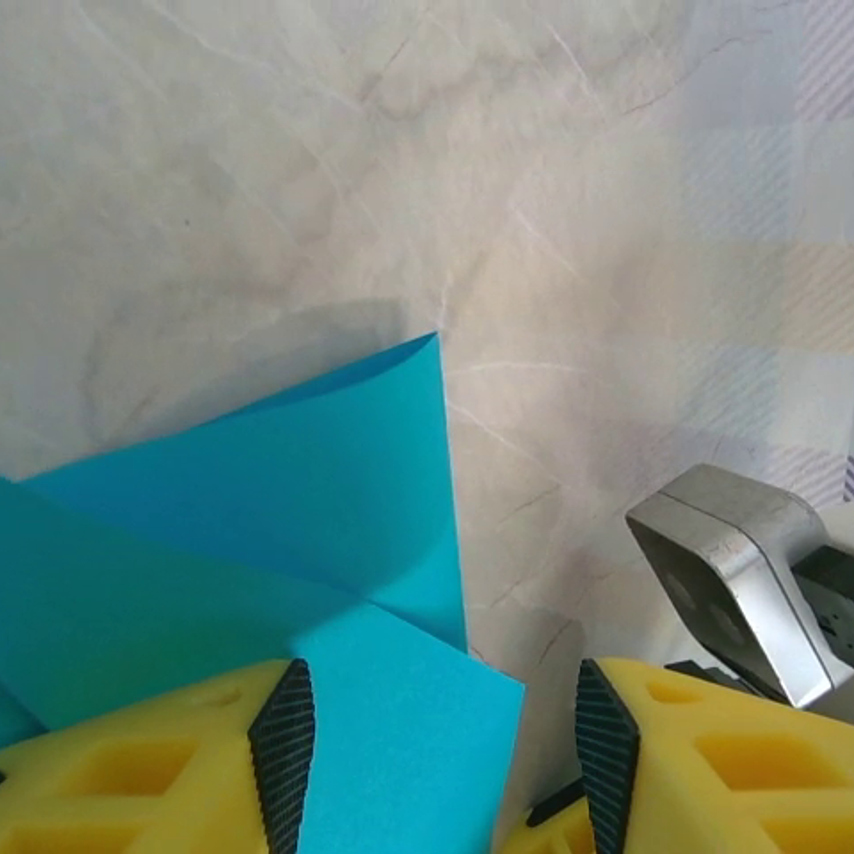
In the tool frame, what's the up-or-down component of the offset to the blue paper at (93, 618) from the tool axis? 2.1 cm up.
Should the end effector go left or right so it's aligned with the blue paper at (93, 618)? Left.
